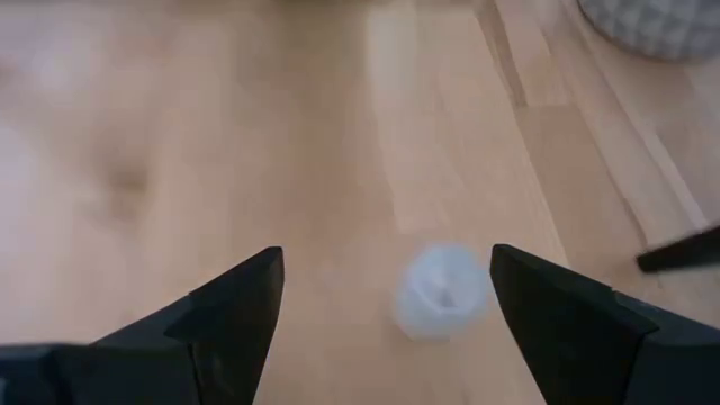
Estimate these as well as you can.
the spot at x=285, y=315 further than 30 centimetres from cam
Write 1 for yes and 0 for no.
0

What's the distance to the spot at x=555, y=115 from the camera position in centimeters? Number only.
25.6

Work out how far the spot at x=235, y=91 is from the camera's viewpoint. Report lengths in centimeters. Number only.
25.7

